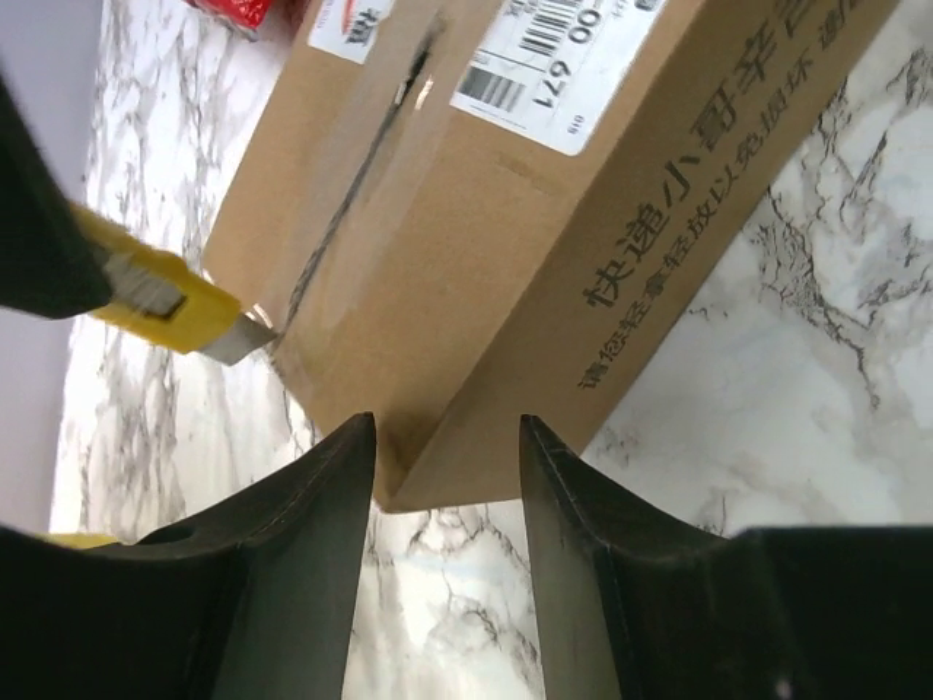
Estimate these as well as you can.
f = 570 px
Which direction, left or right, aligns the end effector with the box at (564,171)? right
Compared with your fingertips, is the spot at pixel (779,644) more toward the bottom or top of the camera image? bottom
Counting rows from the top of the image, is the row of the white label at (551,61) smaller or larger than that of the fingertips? smaller
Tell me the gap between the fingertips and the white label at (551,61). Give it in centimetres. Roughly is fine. ~9 cm
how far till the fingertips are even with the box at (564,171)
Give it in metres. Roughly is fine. ~0.04 m
